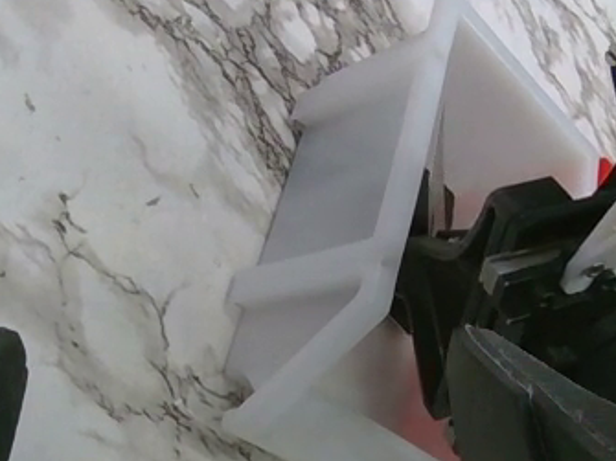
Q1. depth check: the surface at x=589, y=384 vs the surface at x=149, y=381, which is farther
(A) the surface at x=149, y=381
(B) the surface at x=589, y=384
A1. (A)

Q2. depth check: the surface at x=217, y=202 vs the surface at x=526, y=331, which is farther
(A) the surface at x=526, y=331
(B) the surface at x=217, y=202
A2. (B)

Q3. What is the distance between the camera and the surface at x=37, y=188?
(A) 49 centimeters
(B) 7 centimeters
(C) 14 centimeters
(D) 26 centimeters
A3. (D)

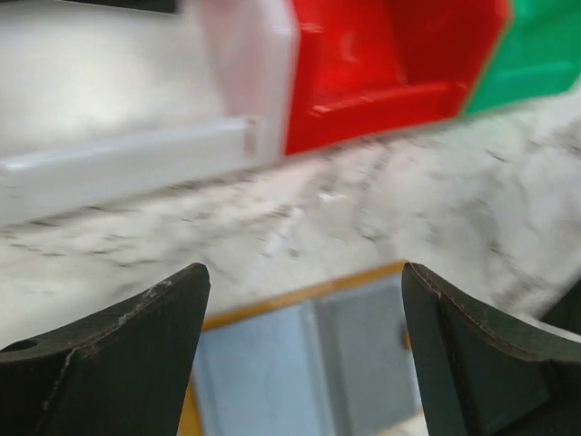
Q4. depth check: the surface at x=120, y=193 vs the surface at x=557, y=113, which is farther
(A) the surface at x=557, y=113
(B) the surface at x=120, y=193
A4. (A)

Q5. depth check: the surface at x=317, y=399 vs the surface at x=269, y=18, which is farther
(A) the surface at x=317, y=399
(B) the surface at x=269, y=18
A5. (A)

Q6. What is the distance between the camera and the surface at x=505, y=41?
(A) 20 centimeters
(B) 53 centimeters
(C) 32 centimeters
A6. (A)

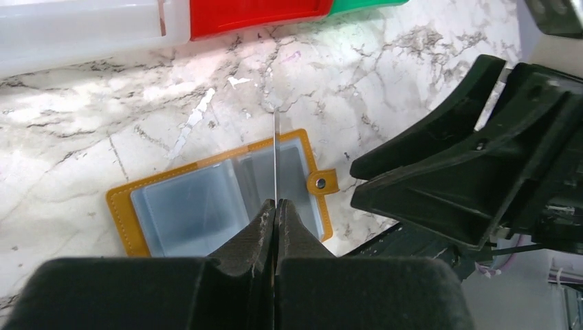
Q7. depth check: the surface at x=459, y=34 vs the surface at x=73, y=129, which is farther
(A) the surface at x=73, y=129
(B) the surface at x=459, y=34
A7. (B)

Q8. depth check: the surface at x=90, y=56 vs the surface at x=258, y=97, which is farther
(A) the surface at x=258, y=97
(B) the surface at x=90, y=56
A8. (A)

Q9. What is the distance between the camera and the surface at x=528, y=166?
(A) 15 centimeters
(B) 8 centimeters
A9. (A)

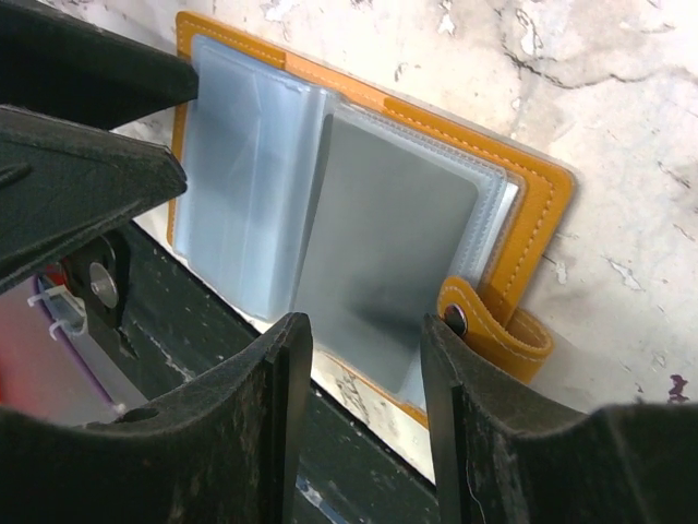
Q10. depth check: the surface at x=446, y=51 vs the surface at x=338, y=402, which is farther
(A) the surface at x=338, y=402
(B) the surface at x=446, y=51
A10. (A)

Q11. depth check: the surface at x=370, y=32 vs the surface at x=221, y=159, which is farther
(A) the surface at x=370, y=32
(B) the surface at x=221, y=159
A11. (B)

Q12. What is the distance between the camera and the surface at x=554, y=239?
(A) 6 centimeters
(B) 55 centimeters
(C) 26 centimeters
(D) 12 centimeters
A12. (D)

